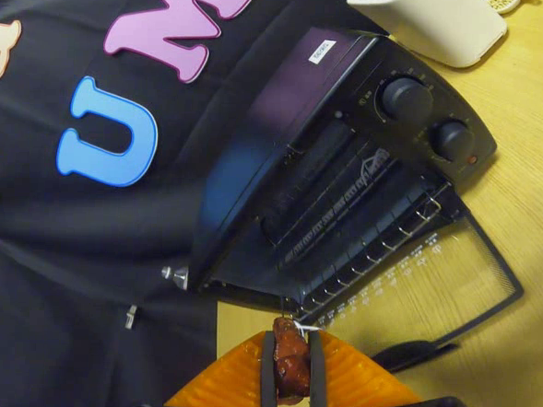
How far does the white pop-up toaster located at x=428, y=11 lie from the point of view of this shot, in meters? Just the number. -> 0.236
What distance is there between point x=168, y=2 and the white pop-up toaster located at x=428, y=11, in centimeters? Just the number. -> 61.4
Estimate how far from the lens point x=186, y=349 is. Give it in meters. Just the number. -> 0.906
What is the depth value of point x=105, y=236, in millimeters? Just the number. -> 880
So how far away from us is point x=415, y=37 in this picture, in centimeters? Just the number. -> 31.8
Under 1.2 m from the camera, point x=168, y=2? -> Yes
